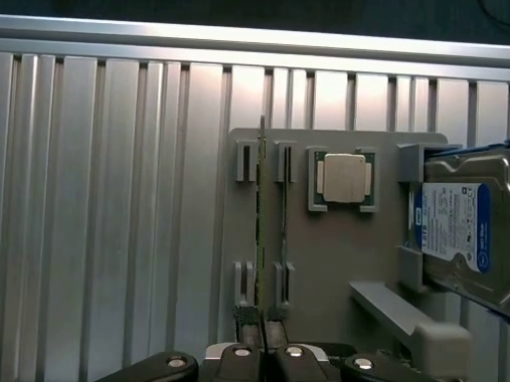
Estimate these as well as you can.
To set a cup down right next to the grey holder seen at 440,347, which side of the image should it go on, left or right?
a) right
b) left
a) right
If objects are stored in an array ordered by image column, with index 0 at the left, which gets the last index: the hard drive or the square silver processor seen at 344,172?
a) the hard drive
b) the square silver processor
a) the hard drive
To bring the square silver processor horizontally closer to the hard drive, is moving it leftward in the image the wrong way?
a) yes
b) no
a) yes
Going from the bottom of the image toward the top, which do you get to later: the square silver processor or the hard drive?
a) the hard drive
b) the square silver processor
b) the square silver processor
